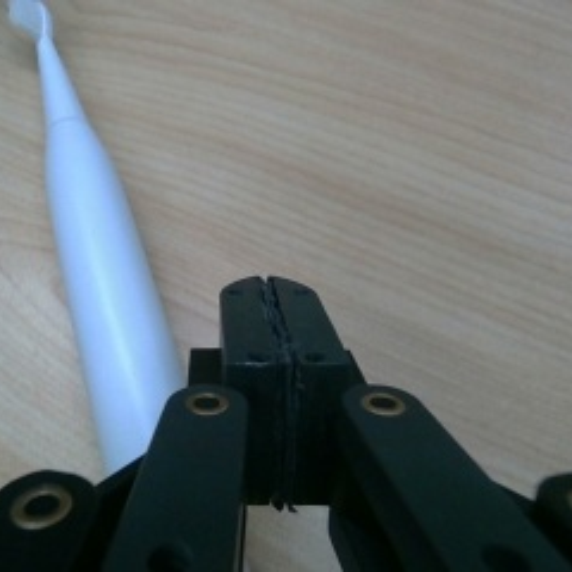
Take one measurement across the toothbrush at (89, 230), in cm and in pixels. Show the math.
Actual size ≈ 2.3 cm
Endpoints: (56, 238), (133, 221)
Size in pixels = √((133 − 56)² + (238 − 221)²) = 79 px
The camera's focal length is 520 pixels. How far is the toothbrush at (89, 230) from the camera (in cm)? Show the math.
Distance from the camera = focal length × actual size ÷ size in pixels = 520 × 2.3 ÷ 79 = 15.1 cm
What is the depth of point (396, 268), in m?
0.163
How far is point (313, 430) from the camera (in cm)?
8.0
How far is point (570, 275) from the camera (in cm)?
16.0
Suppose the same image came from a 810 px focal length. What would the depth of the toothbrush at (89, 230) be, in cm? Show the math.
Distance from the camera = focal length × actual size ÷ size in pixels = 810 × 2.3 ÷ 79 = 23.6 cm
